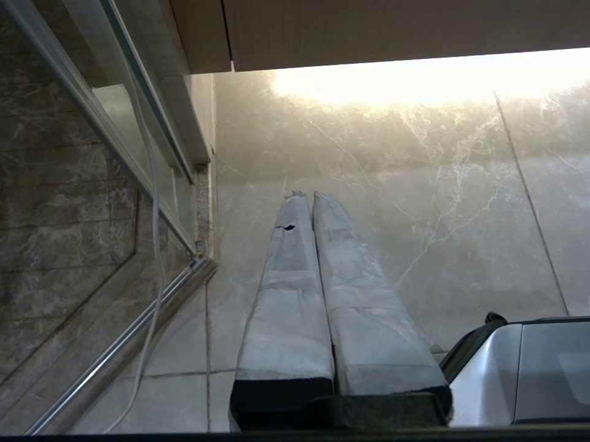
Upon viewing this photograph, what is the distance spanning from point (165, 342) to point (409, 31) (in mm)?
574

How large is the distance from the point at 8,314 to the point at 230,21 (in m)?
0.545

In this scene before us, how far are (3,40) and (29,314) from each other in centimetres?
59.2

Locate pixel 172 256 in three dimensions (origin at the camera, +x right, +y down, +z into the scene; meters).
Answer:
(-0.204, 0.060, 0.634)

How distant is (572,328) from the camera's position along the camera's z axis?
416mm

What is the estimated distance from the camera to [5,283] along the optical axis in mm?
602

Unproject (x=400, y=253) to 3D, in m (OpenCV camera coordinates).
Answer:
(0.177, 0.057, 0.692)

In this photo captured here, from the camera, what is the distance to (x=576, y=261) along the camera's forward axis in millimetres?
693

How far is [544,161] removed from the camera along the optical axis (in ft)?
2.513

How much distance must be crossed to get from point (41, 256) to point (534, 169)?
0.887 meters

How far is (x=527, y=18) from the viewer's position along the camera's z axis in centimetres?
53.7

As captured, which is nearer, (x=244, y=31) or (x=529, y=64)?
(x=244, y=31)

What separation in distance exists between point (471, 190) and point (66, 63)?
2.231 ft

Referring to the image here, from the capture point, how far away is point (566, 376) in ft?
1.311

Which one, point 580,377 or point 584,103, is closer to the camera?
point 580,377

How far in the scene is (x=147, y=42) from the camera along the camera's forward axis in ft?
1.423

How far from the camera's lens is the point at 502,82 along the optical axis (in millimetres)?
834

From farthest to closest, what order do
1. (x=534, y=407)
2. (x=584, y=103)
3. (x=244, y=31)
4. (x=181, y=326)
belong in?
(x=584, y=103) > (x=181, y=326) > (x=244, y=31) > (x=534, y=407)

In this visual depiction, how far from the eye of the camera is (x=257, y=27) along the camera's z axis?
50.0 centimetres

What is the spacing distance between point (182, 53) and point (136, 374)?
1.554ft

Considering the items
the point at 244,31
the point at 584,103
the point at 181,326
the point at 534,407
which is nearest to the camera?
the point at 534,407

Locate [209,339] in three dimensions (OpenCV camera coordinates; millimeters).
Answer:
(-138, 190, 616)

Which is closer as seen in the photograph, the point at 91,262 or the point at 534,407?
the point at 534,407
